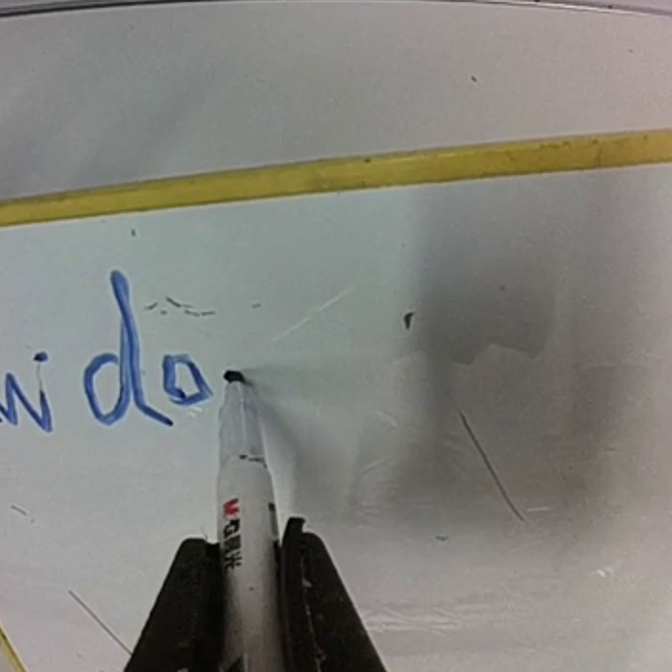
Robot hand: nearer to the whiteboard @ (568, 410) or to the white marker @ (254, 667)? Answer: The white marker
